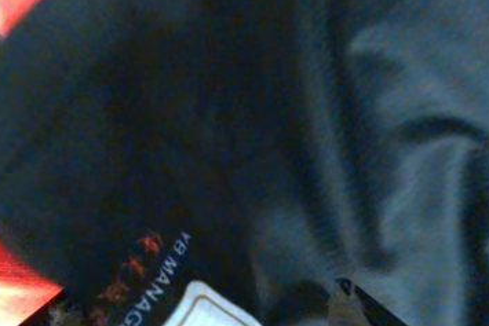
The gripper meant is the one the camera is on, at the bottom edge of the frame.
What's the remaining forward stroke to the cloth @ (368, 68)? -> 0.040 m.
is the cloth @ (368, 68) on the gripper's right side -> Yes.
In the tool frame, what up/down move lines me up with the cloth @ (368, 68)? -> 0.044 m up.
